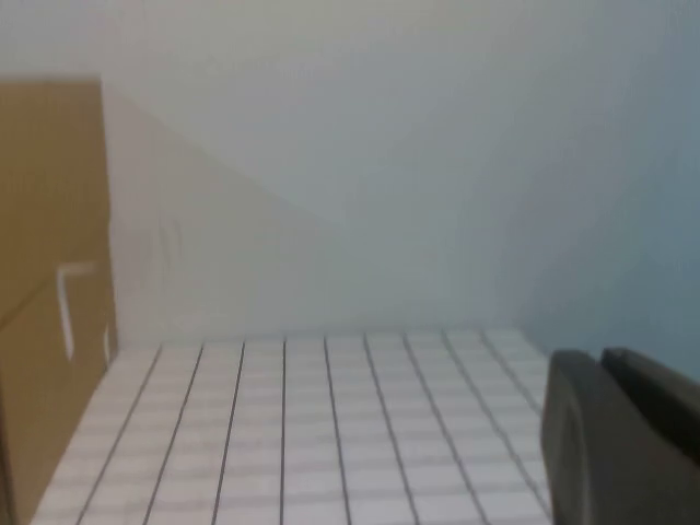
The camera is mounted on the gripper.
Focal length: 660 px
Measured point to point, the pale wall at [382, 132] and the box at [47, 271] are 39.8 cm apart.
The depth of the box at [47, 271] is 54.3 cm.
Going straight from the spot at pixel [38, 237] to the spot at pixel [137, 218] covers 24.8 cm.
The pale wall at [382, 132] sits 76.8 cm from the camera.
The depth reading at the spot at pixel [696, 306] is 87.0 cm.
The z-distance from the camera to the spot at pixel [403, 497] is 49.0 cm.
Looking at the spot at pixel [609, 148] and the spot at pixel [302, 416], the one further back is the spot at pixel [609, 148].
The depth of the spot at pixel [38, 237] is 52.2 cm.
